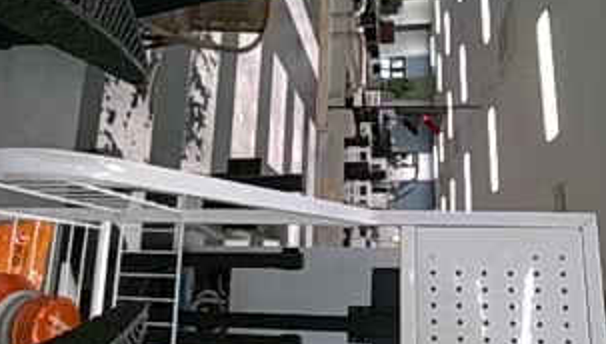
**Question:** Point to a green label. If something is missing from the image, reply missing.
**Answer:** missing

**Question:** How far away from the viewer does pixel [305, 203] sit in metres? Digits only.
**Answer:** 0.38

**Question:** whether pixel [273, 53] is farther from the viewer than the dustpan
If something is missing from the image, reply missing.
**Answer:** missing

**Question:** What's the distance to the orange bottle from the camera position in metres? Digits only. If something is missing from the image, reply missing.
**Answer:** 0.25

